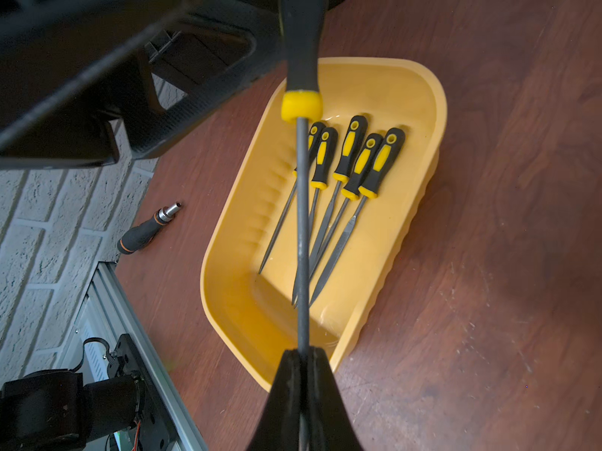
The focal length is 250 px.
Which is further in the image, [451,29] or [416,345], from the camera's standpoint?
[451,29]

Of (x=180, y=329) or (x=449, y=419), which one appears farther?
(x=180, y=329)

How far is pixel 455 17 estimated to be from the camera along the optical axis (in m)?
0.222

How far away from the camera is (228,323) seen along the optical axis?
23.1 centimetres

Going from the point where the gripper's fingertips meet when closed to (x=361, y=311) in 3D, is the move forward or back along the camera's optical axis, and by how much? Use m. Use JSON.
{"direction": "forward", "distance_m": 0.066}

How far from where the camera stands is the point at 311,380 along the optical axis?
7.6cm

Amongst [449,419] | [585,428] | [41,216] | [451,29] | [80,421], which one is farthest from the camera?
[41,216]

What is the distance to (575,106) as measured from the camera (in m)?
0.167

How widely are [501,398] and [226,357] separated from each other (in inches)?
10.37

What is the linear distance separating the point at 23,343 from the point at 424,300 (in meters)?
0.733

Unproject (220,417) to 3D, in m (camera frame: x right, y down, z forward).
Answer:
(-0.091, 0.203, 0.292)

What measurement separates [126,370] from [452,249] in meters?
0.471

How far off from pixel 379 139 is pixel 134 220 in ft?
1.643

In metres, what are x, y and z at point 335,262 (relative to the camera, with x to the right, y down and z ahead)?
(0.032, 0.032, 0.239)

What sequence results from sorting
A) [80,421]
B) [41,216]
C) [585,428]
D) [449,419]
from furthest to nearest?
[41,216] > [80,421] > [449,419] > [585,428]

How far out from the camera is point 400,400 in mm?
194

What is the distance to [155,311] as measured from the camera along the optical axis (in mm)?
407

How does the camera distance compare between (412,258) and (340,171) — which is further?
(340,171)

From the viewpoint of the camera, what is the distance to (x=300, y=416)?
65mm

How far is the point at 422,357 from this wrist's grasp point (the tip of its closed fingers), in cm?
13.7

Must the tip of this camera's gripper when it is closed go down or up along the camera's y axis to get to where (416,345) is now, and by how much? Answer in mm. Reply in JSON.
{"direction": "down", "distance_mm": 37}

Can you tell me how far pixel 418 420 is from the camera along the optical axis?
18.5cm

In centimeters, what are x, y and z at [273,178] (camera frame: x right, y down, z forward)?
(-3.0, -4.8, 27.3)

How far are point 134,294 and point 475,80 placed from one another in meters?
0.553

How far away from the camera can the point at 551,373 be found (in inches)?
5.98

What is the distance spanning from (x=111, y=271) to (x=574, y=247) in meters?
0.685

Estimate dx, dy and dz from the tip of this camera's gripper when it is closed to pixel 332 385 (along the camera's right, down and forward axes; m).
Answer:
(0.007, -0.005, -0.020)
